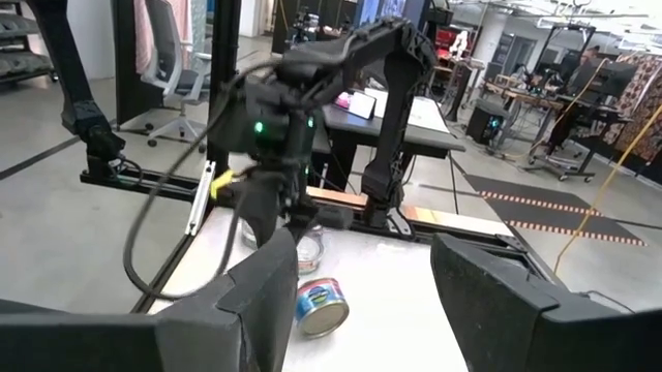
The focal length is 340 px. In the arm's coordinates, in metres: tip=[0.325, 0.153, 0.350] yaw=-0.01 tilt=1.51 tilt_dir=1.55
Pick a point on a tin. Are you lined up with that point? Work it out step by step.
Tin: pixel (323, 308)
Where the gripper would land, going straight down: below the picture
Offset right in the picture: about 0.022 m
Offset up in the picture: about 0.251 m
Picture right, in the arm's axes = (cos(yaw), sin(yaw)) = (cos(-0.01), sin(-0.01)) = (1.000, -0.010)
Picture up, in the arm's axes = (-sin(yaw), cos(yaw)) = (0.010, 1.000)
Move = offset right * picture right + offset up * picture up = 0.022 * (1.000, -0.010) + 0.251 * (0.010, 1.000) = (0.025, 0.251) m
Target = tip + move = (0.325, 0.153) + (0.025, 0.251) = (0.350, 0.404) m
Length of the move = sqrt(0.025^2 + 0.251^2) = 0.252 m
Lined up (within 0.02 m)? 0.252 >= 0.02, so no
